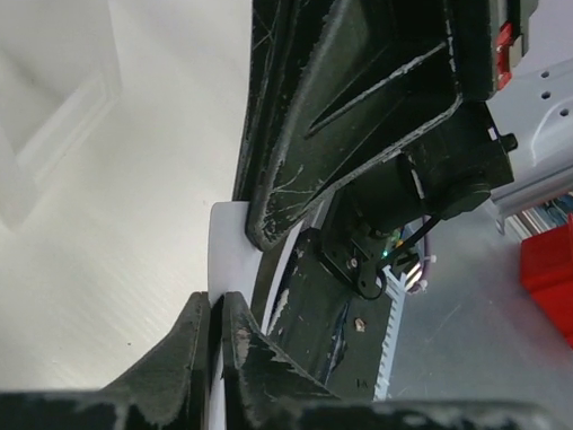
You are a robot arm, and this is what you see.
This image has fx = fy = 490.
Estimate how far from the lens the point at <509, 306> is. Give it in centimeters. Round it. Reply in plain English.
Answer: In camera coordinates, the point at <509, 306> has a depth of 66 cm.
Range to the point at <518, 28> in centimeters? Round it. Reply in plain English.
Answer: The image puts the point at <518, 28> at a depth of 16 cm.
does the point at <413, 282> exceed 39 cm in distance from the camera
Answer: yes
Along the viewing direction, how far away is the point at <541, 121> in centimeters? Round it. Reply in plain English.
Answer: From the viewpoint of this photo, the point at <541, 121> is 38 cm away.
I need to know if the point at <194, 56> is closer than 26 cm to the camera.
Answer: no
